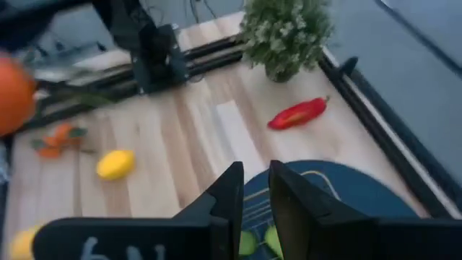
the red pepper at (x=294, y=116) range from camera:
473 mm
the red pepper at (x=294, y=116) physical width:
41 mm
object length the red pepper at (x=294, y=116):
127 mm
